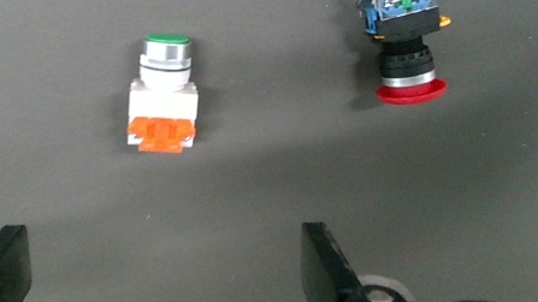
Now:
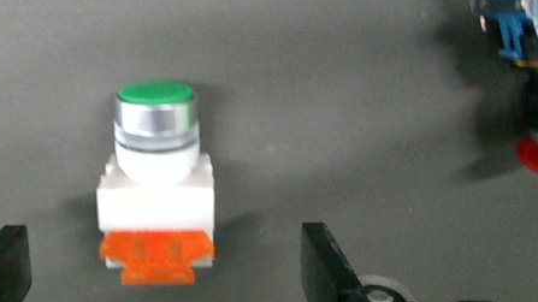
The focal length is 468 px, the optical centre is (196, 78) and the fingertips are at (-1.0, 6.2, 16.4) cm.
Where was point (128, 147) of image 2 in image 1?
[148, 67]
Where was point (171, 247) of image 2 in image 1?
[170, 129]
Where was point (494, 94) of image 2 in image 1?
[366, 56]
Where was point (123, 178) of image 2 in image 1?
[143, 86]
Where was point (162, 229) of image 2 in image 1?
[165, 118]
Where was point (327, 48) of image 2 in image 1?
[269, 23]
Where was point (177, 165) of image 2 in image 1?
[176, 80]
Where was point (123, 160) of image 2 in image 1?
[144, 75]
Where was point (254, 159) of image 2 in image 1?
[221, 87]
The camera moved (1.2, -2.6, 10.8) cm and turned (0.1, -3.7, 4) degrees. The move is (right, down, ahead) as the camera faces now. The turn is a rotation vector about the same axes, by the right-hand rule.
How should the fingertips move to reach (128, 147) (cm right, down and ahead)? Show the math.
In image 1: (148, 67)
Lens distortion: small
With the camera's turn undone = (148, 67) rotated by (-0.1, 3.7, -4) degrees = (178, 70)
Parallax in y = 70 − 147 = -77 px
Pixels from centre = 70 − 78 = -8 px
Depth = (focal length × move down − pixels from centre × move ahead) ÷ parallax = (468 × (-2.6) − (-8) × 10.8) ÷ (-77) = (-1216.8 − (-86.4)) ÷ (-77) = -1130.4 ÷ (-77) = 14.7 cm
Right of the camera = (x − centre x) × depth ÷ focal length = (128 − 196) × 14.7 ÷ 468 = -2.1 cm
Down from the camera = (y − centre y) × depth ÷ focal length = (147 − 78) × 14.7 ÷ 468 = 2.2 cm
Offset = (right, down, depth) − fingertips = (-2.1, 2.2, 14.7) − (-1.0, 6.2, 16.4) = (-1.1, -4.0, -1.7) cm
Between the fingers? no
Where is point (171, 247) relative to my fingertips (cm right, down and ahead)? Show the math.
In image 1: (170, 129)
Lens distortion: small
With the camera's turn undone = (170, 129) rotated by (-0.1, 3.7, -4) degrees = (204, 130)
Parallax in y = 130 − 247 = -117 px
Pixels from centre = 130 − 78 = 52 px
Depth = (focal length × move down − pixels from centre × move ahead) ÷ parallax = (468 × (-2.6) − 52 × 10.8) ÷ (-117) = (-1216.8 − 561.6) ÷ (-117) = -1778.4 ÷ (-117) = 15.2 cm
Right of the camera = (x − centre x) × depth ÷ focal length = (171 − 196) × 15.2 ÷ 468 = -0.8 cm
Down from the camera = (y − centre y) × depth ÷ focal length = (247 − 78) × 15.2 ÷ 468 = 5.5 cm
Offset = (right, down, depth) − fingertips = (-0.8, 5.5, 15.2) − (-1.0, 6.2, 16.4) = (0.2, -0.7, -1.2) cm
Between the fingers? yes
